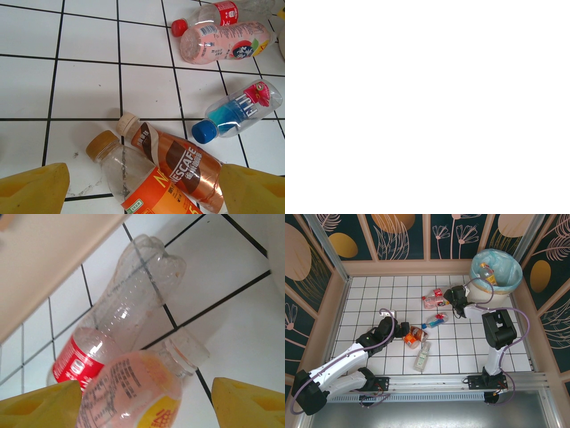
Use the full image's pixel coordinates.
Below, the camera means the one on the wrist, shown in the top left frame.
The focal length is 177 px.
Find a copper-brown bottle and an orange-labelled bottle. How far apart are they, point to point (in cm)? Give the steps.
Copper-brown bottle: at (180, 166), depth: about 20.1 cm
Orange-labelled bottle: at (133, 183), depth: about 18.4 cm
Gap in the image plane: about 5.4 cm
Depth gap = 20.1 - 18.4 = 1.7 cm
Total distance = sqrt(gap in the image plane^2 + depth gap^2) = sqrt(5.4^2 + 1.7^2) = 5.7 cm
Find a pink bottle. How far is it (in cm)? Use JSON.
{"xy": [227, 42], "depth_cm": 30.2}
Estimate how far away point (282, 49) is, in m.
0.40
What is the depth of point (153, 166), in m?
0.20
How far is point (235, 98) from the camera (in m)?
0.26
